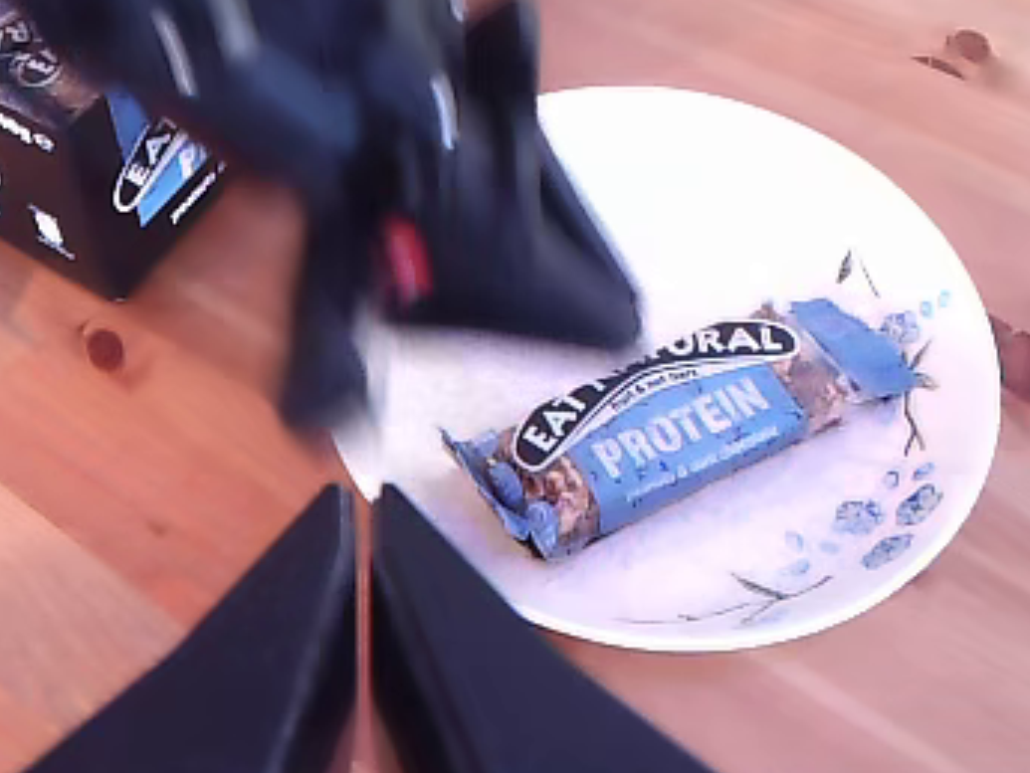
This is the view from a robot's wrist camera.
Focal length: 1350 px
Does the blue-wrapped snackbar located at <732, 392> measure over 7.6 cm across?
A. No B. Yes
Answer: A.
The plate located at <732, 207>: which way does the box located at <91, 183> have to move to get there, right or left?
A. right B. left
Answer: A.
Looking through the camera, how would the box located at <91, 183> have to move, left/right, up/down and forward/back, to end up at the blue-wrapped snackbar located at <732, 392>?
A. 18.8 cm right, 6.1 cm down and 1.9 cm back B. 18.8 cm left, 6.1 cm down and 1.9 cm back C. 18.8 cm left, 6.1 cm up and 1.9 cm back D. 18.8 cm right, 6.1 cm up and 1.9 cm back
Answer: A.
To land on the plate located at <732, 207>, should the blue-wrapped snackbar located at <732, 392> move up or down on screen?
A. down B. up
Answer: B.
